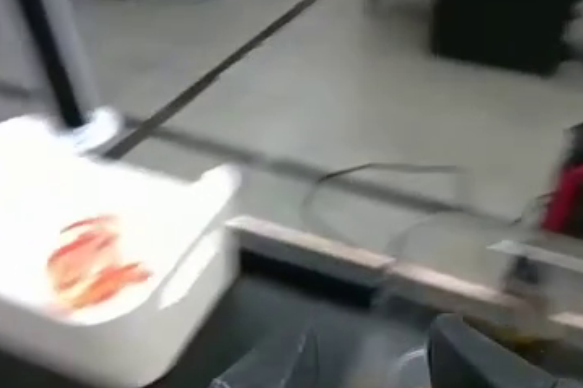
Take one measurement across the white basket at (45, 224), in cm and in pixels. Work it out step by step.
Physical span ≈ 15.4 cm
Edges: (13, 355), (66, 144)
Apparent span = √((66 - 13)² + (355 - 144)²) = 218 px
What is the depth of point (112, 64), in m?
2.32
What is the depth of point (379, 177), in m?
1.82
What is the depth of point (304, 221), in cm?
166.1
